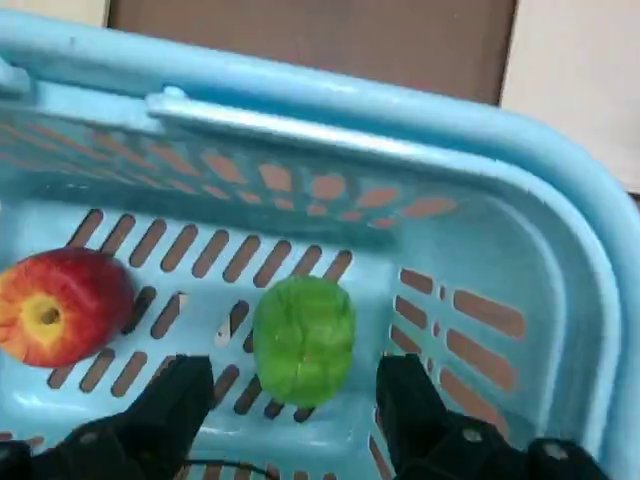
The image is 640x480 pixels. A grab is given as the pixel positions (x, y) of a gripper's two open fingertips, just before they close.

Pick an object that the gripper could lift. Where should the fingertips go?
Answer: [[234, 332], [370, 336]]

